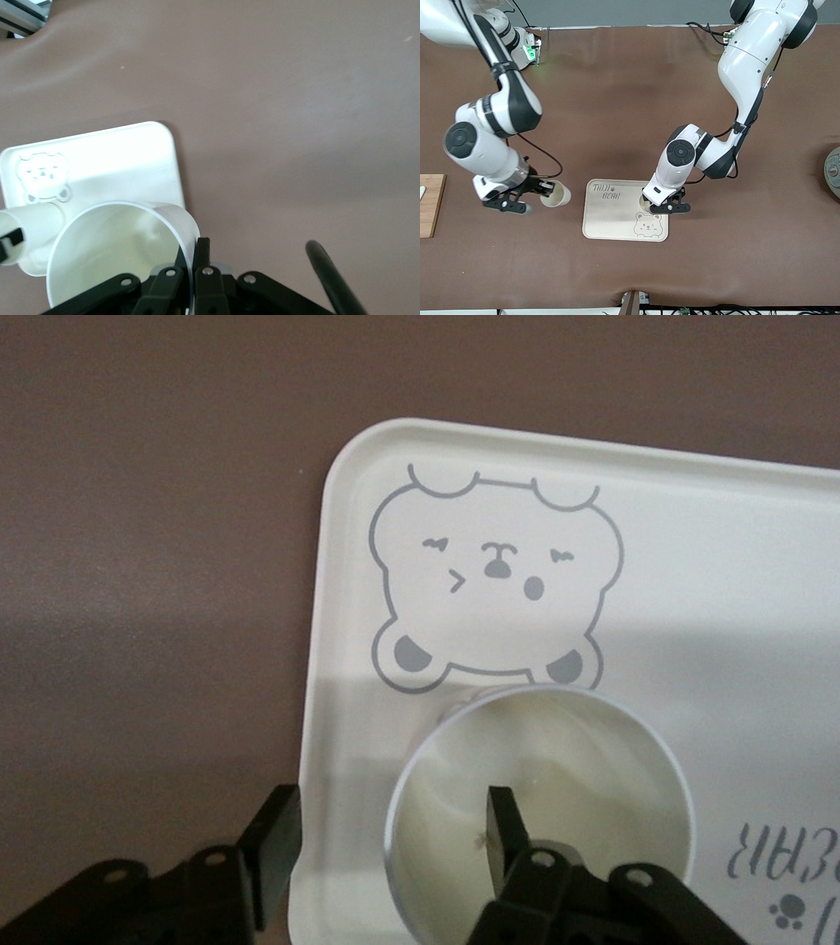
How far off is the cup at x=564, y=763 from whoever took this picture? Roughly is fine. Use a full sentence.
The cup at x=564, y=763 appears at a camera distance of 190 mm.

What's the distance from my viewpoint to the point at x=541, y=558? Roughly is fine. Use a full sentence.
The depth of the point at x=541, y=558 is 208 mm.

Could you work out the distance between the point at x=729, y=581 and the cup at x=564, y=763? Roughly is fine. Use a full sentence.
The Euclidean distance from the point at x=729, y=581 to the cup at x=564, y=763 measures 107 mm.

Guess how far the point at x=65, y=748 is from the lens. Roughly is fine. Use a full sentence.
From where the picture was taken, the point at x=65, y=748 is about 196 mm away.

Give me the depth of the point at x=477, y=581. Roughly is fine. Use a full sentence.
The point at x=477, y=581 lies at roughly 205 mm from the camera.

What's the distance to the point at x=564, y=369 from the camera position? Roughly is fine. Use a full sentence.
From the viewpoint of this photo, the point at x=564, y=369 is 210 mm away.

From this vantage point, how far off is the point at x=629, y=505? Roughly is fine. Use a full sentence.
Measured from the camera, the point at x=629, y=505 is 211 mm away.

